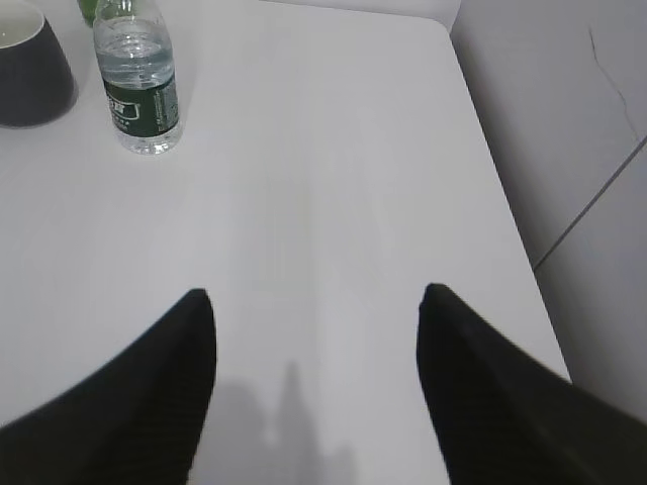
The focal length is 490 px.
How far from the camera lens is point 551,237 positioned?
47.5 cm

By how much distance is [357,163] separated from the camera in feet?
1.571

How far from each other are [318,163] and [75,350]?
255 millimetres

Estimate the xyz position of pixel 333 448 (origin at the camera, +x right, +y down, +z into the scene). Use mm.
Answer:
(5, 145, 322)

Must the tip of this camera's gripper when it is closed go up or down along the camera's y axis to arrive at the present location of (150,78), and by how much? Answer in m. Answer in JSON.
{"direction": "up", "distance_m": 0.136}

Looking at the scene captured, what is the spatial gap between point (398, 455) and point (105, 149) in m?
0.349

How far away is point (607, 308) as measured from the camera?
1.321 feet

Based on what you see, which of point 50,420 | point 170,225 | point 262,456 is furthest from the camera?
point 170,225

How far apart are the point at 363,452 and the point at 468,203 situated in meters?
0.246

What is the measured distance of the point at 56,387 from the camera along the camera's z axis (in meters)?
0.322

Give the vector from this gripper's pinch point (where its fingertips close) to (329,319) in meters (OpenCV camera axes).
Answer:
(0.004, 0.047, 0.255)

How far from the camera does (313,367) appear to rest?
352 millimetres

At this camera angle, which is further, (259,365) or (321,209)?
(321,209)

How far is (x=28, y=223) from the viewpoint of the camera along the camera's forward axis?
15.41 inches

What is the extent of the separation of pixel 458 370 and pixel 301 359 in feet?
0.893

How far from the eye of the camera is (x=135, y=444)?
0.231ft

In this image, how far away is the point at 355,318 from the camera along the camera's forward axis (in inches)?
14.93

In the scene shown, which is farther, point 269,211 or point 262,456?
point 269,211

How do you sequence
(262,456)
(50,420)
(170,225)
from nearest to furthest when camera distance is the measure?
(50,420) < (262,456) < (170,225)

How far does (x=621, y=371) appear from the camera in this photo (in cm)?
38.6

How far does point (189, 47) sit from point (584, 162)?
0.417 metres

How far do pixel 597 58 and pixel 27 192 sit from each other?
48.9 centimetres

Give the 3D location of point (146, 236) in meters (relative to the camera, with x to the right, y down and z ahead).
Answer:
(-0.144, 0.010, 0.398)

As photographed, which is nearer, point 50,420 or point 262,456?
point 50,420

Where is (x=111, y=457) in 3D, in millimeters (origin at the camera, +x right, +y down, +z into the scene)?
(-27, 29, 62)

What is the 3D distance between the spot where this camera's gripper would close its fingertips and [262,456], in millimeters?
231

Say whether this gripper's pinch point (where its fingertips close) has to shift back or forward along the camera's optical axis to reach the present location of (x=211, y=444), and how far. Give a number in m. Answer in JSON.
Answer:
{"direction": "forward", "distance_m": 0.193}
